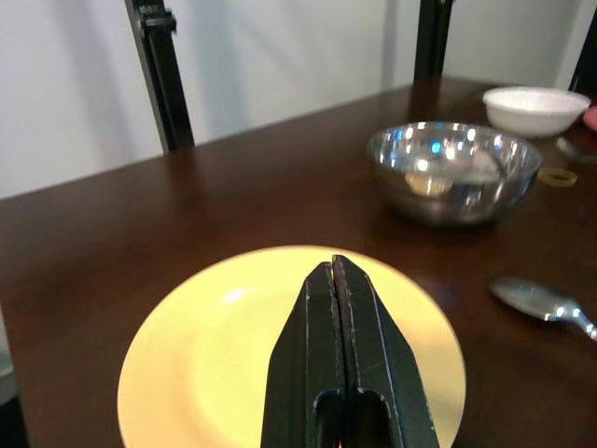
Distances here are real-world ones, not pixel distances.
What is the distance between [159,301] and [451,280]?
0.793 ft

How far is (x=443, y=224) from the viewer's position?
1.173 feet

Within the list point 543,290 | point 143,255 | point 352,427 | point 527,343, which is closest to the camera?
point 352,427

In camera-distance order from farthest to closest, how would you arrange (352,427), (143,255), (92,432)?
(143,255)
(92,432)
(352,427)

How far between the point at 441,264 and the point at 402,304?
78mm

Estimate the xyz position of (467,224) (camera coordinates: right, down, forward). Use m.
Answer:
(0.158, 0.002, 0.355)

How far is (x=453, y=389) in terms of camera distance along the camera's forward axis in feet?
0.706

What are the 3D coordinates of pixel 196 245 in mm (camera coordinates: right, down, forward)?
(-105, 22, 373)

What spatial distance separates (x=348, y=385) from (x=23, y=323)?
0.324m

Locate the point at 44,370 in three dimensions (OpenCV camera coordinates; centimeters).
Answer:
(-17.5, 10.0, 25.2)

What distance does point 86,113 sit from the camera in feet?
2.534

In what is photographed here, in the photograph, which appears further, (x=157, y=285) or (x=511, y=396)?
(x=157, y=285)

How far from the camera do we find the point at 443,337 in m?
0.247

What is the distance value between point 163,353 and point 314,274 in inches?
7.37

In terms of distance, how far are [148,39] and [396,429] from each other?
0.742 m

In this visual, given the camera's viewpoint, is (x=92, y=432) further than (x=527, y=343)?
No

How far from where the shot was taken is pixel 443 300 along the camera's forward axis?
0.294 meters

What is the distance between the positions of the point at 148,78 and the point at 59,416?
2.051 feet

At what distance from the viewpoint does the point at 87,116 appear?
0.775 metres

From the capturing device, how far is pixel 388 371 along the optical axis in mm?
67

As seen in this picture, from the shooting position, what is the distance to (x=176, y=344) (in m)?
0.251

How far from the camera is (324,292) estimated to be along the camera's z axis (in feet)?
0.289

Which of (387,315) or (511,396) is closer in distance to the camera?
(387,315)
